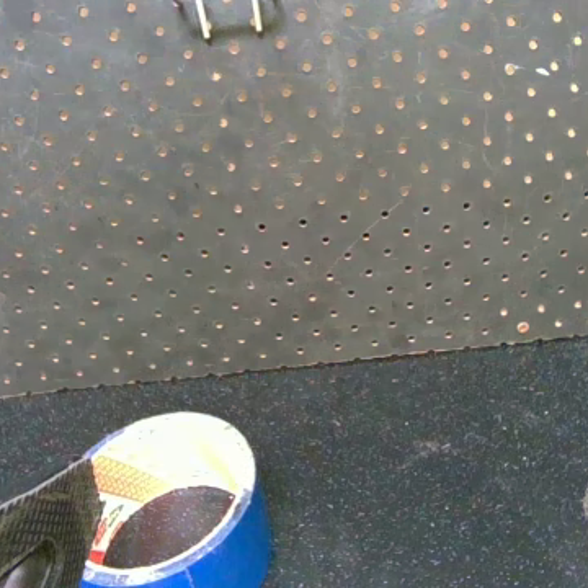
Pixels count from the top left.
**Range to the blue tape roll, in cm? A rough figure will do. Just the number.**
21

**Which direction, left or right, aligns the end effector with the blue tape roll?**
left

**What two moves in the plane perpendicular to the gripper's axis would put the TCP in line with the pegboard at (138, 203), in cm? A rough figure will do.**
left 13, down 3

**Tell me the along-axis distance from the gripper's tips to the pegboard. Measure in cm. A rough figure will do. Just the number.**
24

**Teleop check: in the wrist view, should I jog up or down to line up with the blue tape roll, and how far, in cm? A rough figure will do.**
down 12

